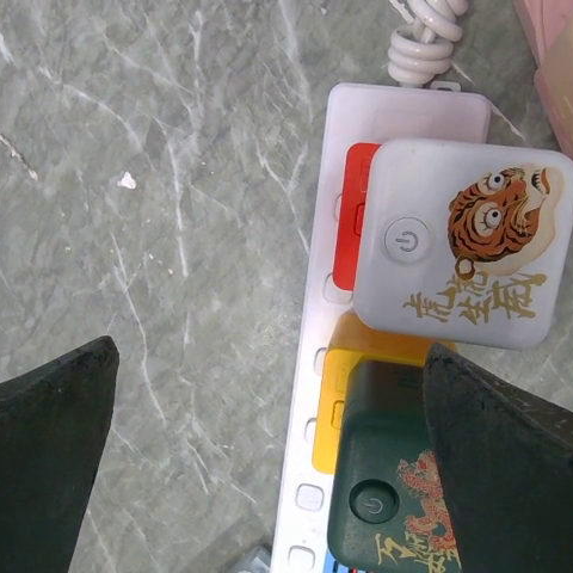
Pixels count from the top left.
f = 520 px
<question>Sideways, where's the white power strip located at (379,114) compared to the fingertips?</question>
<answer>It comes to 0.048m to the right.</answer>
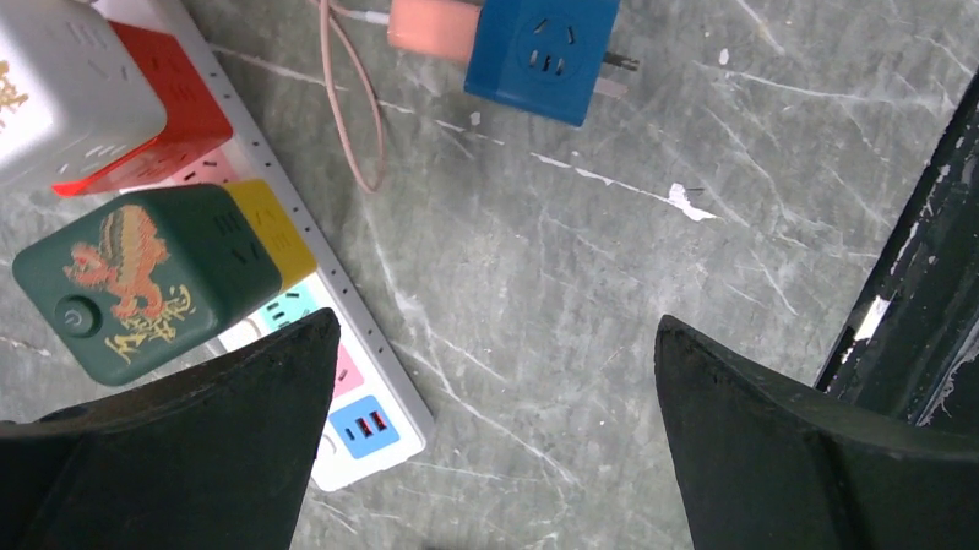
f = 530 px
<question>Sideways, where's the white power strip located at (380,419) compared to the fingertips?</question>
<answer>It comes to 0.078m to the left.</answer>
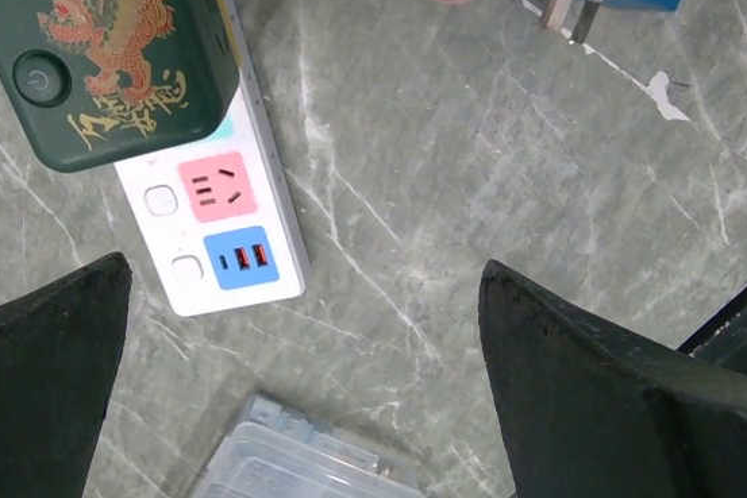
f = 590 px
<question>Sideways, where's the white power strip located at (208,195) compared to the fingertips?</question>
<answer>It comes to 0.056m to the left.</answer>
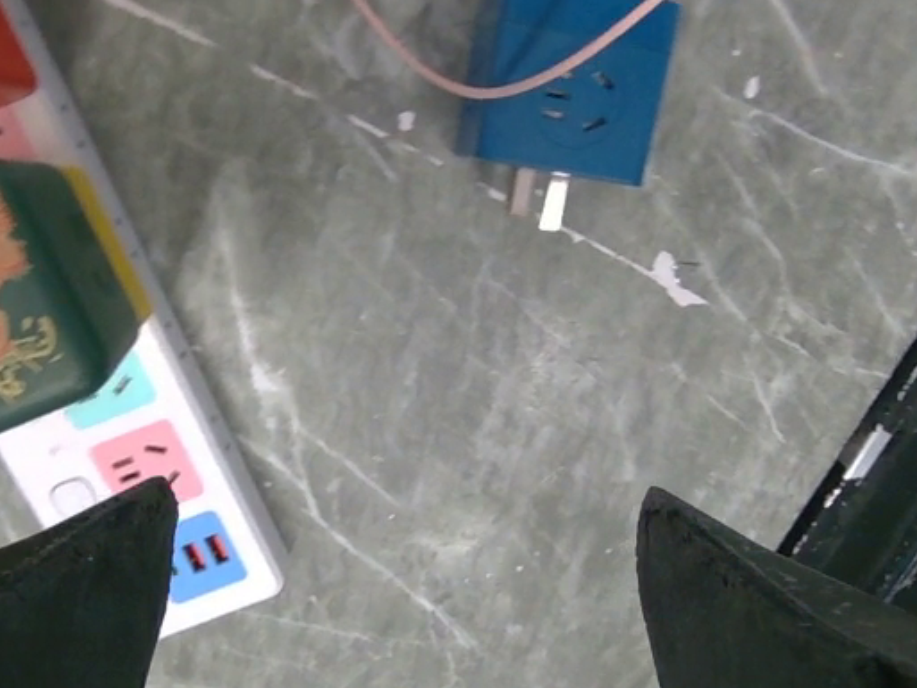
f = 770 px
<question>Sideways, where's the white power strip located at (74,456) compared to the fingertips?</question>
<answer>It comes to 0.136m to the left.</answer>
